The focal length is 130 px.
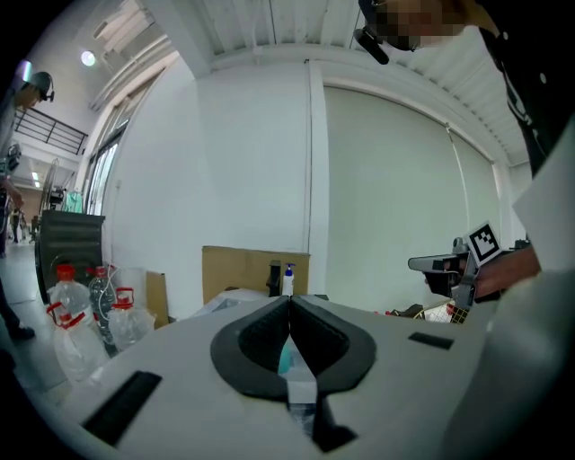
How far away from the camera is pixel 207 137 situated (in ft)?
2.49

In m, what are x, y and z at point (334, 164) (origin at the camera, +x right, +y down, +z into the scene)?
(0.326, -0.447, 0.878)

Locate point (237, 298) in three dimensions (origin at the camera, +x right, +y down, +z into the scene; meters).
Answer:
(-0.224, 0.313, 0.544)

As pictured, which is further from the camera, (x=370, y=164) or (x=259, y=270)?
(x=370, y=164)

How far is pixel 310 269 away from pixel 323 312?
2.041ft

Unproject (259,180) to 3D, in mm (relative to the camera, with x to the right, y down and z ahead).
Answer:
(-163, -271, 730)

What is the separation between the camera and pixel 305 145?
28.77 inches

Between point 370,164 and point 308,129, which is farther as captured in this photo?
point 370,164

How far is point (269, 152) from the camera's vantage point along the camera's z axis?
735 millimetres

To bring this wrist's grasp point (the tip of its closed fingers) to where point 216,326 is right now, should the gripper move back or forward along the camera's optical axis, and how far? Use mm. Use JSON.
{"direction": "back", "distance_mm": 52}

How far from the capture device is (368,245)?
2.759ft

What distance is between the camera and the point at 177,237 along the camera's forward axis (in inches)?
29.11

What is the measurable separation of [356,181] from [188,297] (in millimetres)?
1385

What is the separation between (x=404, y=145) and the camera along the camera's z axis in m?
0.86

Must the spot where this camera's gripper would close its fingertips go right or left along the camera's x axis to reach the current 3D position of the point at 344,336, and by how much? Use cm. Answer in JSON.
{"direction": "right", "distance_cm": 1.9}

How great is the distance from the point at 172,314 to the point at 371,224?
1.56 m

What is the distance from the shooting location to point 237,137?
0.75m

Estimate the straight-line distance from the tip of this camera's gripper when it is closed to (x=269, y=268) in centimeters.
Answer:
60.0

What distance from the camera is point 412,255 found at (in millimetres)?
822

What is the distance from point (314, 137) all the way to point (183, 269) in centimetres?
114.8

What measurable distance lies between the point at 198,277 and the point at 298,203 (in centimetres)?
74.5

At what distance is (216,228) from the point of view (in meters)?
0.73

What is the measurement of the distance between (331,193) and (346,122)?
651 mm

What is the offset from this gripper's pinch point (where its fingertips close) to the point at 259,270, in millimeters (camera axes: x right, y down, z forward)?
(-159, 169, 573)
